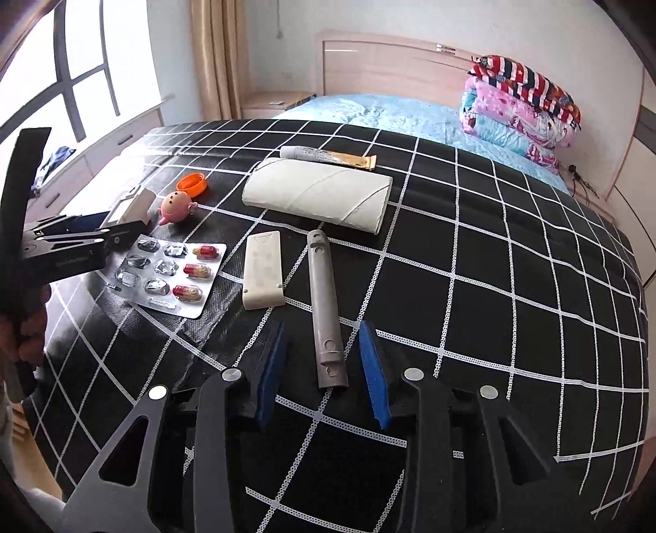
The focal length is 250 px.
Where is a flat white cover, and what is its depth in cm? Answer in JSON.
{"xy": [263, 271], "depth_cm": 14.5}
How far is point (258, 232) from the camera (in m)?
0.174
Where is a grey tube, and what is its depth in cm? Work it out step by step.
Pixel: (326, 308)
Edge pixels: (311, 310), (338, 307)
Apparent size = √((338 - 311)² + (310 - 307)²) = 27 px
Physical size ≈ 1.3 cm
Distance = focal length · physical size / apparent size = 250 · 1.3 / 27 = 12.0 cm
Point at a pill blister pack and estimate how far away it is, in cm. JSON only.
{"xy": [170, 273], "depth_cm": 15.2}
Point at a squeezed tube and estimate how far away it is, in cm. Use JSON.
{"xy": [328, 157], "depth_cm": 22.0}
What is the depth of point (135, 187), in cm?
19.9
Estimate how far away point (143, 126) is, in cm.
101.0
